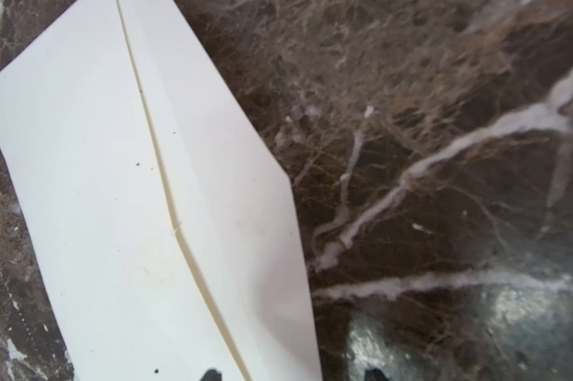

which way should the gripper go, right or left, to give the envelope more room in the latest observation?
right
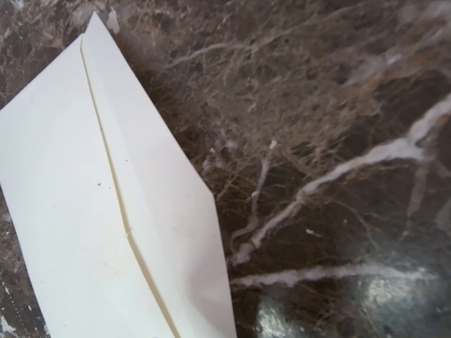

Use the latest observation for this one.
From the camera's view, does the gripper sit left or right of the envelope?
right
